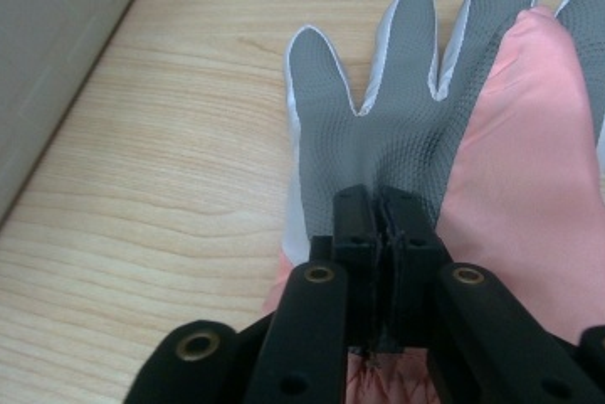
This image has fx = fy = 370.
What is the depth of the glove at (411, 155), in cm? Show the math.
Actual size ≈ 9.9 cm
Endpoints: (292, 146), (597, 171)
Size in pixels = sqrt((597 - 292)^2 + (171 - 146)^2) = 306 px
Distance = focal length * actual size / size in pixels = 370 * 9.9 / 306 = 12.0 cm
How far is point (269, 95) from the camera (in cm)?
17.4
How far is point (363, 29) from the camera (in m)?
0.180
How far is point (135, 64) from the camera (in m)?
0.202
